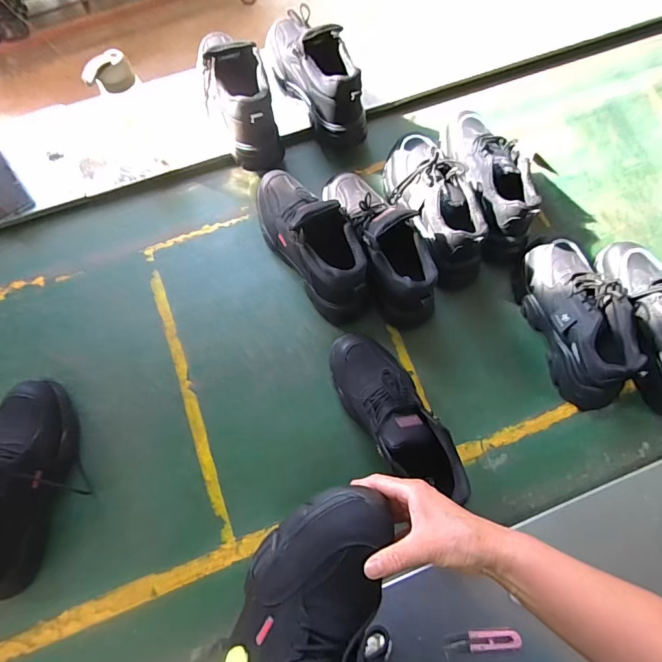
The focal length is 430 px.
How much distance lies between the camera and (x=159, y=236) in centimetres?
81.2

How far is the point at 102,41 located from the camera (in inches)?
78.56

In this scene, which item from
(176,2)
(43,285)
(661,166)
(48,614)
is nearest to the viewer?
(48,614)

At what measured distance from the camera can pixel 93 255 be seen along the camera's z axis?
80.4cm

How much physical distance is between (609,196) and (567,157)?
0.121 meters

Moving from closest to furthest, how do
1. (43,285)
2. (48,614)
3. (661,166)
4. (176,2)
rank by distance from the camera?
(48,614), (43,285), (661,166), (176,2)

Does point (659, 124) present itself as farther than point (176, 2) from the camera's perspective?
No

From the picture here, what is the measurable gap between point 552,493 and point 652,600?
1.251 feet

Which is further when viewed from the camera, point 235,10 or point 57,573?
point 235,10

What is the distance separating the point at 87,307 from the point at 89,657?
1.769 ft

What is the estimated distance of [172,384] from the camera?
0.732 metres

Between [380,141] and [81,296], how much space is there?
0.676m

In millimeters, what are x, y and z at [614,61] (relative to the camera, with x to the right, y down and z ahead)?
(640, -608, 968)

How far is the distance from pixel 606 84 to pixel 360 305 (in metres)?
0.779

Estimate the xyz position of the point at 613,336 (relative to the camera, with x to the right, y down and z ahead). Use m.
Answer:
(0.466, 0.009, 0.719)

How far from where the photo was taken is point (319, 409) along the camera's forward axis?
0.732 m

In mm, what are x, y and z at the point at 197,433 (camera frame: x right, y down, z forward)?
(-220, 168, 710)

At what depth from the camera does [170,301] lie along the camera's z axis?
77.4cm

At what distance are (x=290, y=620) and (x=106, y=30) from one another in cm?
252.0

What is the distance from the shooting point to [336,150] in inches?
34.51

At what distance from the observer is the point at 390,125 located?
3.043ft

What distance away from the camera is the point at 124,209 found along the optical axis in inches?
32.29

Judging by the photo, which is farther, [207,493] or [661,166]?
[661,166]
